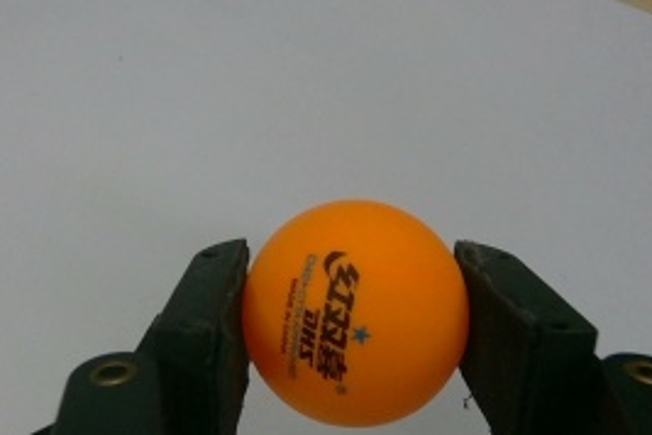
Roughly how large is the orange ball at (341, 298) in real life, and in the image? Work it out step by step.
Real size ≈ 3.2 cm
Edges: (276, 233), (435, 392)
Size in the image = √((435 - 276)² + (392 - 233)²) = 225 px
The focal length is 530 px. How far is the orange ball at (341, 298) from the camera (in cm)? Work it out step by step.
Distance from the camera = focal length × real size / size in the image = 530 × 3.2 / 225 = 7.5 cm
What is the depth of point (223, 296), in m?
0.073
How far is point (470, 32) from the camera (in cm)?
29.8
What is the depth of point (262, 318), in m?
0.075
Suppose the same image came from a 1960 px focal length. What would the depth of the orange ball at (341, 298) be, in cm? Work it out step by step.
Distance from the camera = focal length × real size / size in the image = 1960 × 3.2 / 225 = 27.9 cm
